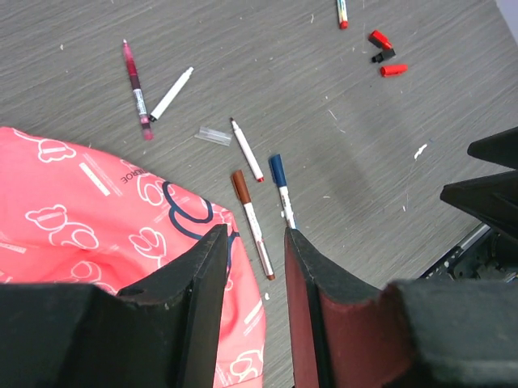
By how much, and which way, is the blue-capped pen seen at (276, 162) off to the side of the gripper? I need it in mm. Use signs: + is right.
23
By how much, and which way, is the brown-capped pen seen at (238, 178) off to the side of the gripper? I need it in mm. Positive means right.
-24
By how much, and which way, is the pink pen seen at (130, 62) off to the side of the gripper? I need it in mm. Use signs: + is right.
-148
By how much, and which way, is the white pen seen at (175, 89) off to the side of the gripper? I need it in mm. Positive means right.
-99
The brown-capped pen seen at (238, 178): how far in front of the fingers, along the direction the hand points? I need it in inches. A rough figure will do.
7
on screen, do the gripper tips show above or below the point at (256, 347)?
above
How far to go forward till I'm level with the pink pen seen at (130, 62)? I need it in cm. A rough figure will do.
27
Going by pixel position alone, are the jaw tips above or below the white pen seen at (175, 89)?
below
